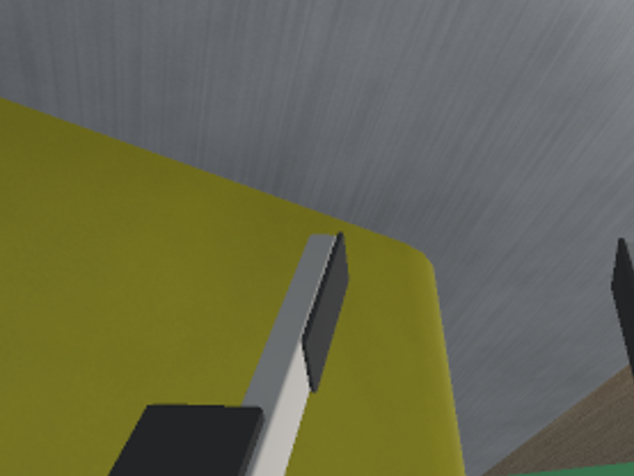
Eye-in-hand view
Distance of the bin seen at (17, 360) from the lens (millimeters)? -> 136 millimeters.
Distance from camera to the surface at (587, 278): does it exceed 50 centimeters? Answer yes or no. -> No.
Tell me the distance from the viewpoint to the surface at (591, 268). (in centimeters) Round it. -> 24 centimeters.
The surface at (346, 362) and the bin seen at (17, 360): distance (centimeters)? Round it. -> 8 centimeters.
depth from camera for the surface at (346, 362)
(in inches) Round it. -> 7 inches.
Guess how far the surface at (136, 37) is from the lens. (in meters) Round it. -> 0.14 meters.
